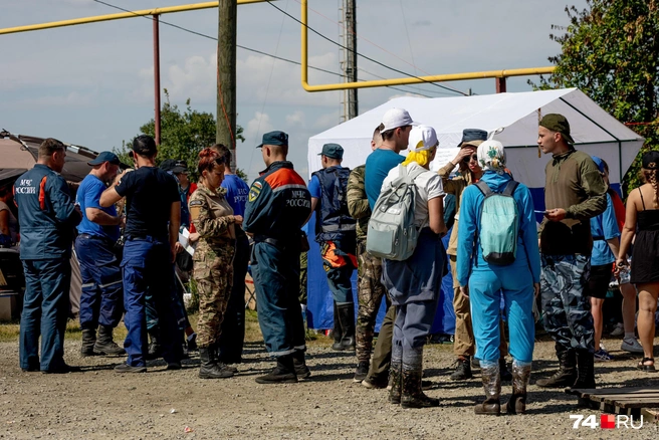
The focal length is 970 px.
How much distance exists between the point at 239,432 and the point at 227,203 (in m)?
2.75

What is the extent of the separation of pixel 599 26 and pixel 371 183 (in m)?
7.62

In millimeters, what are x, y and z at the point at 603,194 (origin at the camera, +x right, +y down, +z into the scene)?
(1989, -186, 7012)

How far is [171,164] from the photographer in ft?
34.3

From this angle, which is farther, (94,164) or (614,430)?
(94,164)

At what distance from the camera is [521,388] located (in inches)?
248

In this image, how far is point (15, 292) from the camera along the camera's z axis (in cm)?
1298

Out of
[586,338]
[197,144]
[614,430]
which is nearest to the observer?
[614,430]

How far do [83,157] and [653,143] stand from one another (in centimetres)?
876

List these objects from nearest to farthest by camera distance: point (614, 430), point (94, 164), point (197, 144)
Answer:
1. point (614, 430)
2. point (94, 164)
3. point (197, 144)

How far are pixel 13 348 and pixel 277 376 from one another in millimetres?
3912

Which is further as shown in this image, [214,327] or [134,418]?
[214,327]

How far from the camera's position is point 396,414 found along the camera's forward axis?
6469 mm

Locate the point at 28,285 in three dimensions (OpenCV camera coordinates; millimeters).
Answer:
(-2703, 591, 8672)

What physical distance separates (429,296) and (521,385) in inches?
32.6

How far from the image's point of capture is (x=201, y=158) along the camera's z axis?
822 cm

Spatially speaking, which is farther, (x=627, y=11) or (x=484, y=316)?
(x=627, y=11)

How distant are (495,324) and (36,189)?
4.40m

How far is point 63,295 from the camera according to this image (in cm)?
855

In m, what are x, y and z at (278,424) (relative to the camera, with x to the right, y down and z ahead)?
(-0.33, 1.33, 6.29)

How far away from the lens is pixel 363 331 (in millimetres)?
7711

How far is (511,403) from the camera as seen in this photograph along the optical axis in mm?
6344

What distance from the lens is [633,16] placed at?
1320 cm
